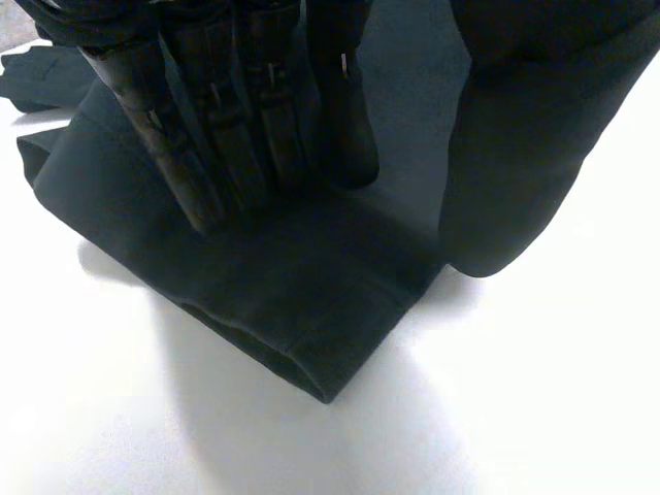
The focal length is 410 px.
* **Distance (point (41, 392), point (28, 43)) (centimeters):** 55.4
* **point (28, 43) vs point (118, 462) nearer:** point (118, 462)
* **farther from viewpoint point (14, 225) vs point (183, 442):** point (14, 225)
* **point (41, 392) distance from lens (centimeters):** 25.6
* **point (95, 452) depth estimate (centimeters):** 23.4
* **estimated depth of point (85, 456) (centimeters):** 23.3
